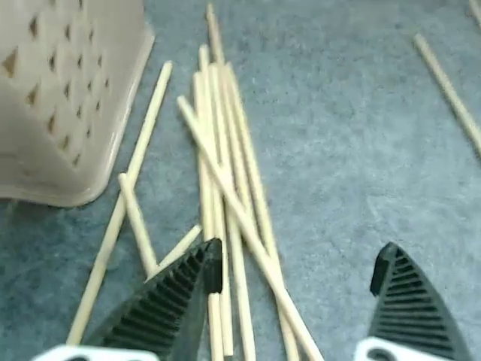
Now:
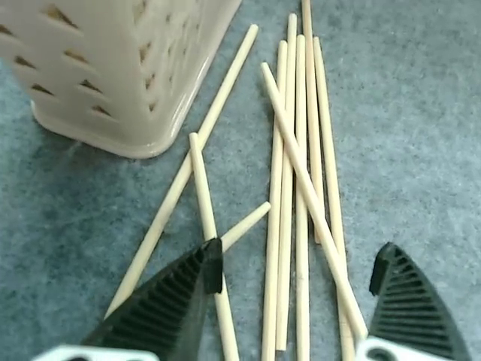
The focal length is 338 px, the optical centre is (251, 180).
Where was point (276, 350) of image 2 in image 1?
[225, 355]
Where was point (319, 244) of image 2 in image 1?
[252, 253]
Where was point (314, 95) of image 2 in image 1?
[233, 116]
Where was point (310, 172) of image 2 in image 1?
[236, 187]
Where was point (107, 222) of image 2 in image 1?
[53, 269]
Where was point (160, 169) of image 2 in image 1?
[97, 211]
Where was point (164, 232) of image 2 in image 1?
[108, 268]
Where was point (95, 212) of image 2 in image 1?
[39, 261]
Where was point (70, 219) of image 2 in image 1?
[16, 272]
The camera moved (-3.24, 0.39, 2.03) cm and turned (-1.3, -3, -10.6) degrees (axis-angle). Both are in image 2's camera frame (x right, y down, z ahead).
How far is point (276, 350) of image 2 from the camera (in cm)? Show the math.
In image 1: (225, 355)
Lens distortion: small
Without the rotation = (225, 355) rotated by (1.3, 3, 10.6) degrees = (212, 339)
Disparity in x = 212 − 276 = -64 px
Pixels from centre = 212 − 251 = -39 px
Depth = (focal length × move right − pixels from centre × move ahead) ÷ disparity = (338 × (-3.24) − (-39) × 2.03) ÷ (-64) = (-1095.12 − (-79.17)) ÷ (-64) = -1015.95 ÷ (-64) = 15.9 cm
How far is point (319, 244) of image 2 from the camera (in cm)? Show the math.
In image 1: (252, 253)
Lens distortion: small
Without the rotation = (252, 253) rotated by (1.3, 3, 10.6) degrees = (257, 246)
Disparity in x = 257 − 319 = -62 px
Pixels from centre = 257 − 251 = 6 px
Depth = (focal length × move right − pixels from centre × move ahead) ÷ disparity = (338 × (-3.24) − 6 × 2.03) ÷ (-62) = (-1095.12 − 12.18) ÷ (-62) = -1107.3 ÷ (-62) = 17.9 cm
